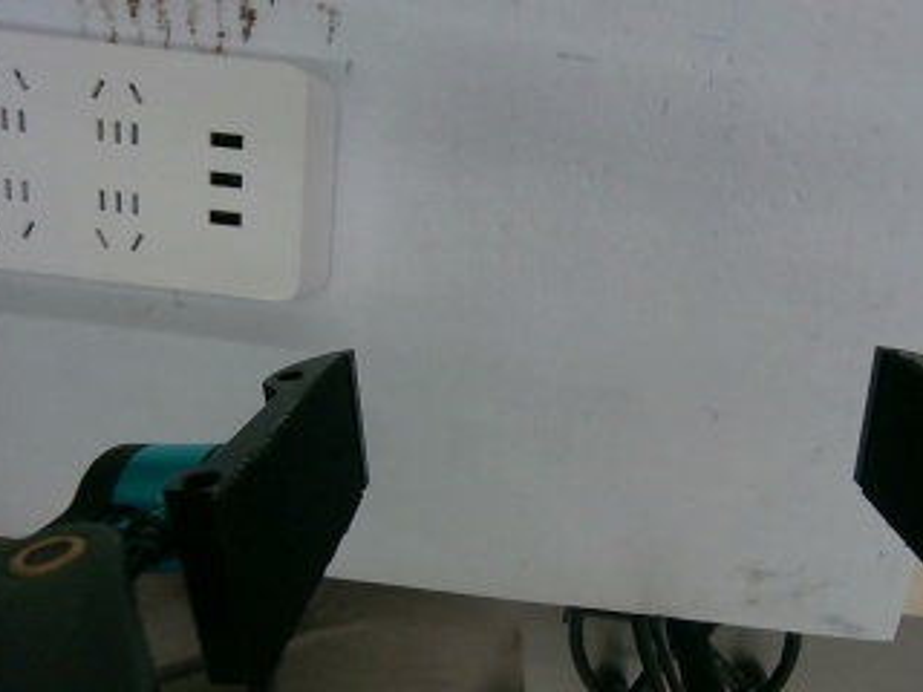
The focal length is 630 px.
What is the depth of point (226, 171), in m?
0.227
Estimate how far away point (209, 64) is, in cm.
22.0
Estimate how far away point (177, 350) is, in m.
0.272
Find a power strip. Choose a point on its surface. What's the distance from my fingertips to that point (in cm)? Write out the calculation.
Where the fingertips would meet: pixel (593, 393), depth ≈ 11.2 cm
Power strip: pixel (134, 171), depth ≈ 22.8 cm
Forward = object depth - fingertip depth = 22.8 - 11.2 = 11.6 cm
Right of the fingertips ≈ -15.9 cm
Down from the fingertips ≈ -7.3 cm
Total distance = √(forward² + right² + down²) = √(11.6² + (-15.9)² + (-7.3)²) = 21.0 cm
